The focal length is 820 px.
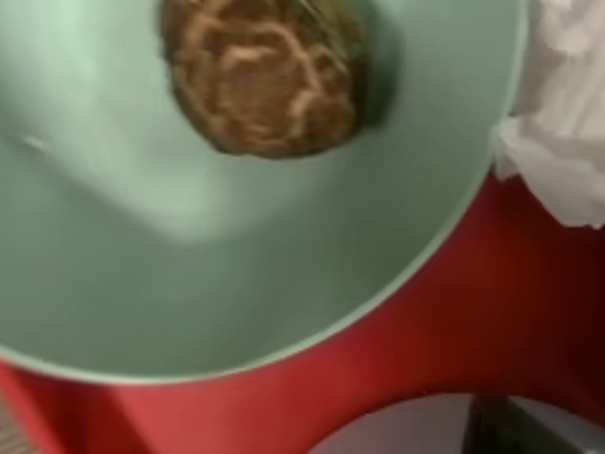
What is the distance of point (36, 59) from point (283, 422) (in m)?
0.096

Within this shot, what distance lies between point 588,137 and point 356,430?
89mm

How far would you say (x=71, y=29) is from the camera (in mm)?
162

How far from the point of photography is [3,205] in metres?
0.153

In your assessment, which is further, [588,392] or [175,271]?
[588,392]

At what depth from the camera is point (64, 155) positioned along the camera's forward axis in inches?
6.64

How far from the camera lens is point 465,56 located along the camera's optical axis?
0.436 ft

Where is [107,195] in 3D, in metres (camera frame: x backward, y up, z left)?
(-0.171, 0.007, 0.042)

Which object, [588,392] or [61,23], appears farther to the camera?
[588,392]

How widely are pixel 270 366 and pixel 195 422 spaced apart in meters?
0.022

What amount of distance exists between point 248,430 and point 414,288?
49 mm

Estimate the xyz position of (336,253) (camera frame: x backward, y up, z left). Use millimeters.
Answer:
(-147, -4, -5)

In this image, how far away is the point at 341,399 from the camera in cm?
18.8

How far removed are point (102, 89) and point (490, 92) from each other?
81 mm

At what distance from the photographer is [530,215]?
0.179 m

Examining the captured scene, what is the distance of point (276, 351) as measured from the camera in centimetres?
13.1

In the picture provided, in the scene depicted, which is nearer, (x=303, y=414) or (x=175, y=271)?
(x=175, y=271)

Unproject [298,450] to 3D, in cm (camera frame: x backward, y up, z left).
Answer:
(-19.1, -5.0, 0.2)

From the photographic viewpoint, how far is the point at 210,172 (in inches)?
6.75

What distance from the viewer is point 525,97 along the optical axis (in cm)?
12.3

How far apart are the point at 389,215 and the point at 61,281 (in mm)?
60

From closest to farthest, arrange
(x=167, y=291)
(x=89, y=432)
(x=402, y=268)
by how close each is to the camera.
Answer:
1. (x=402, y=268)
2. (x=167, y=291)
3. (x=89, y=432)

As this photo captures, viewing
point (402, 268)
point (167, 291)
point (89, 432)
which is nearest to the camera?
point (402, 268)
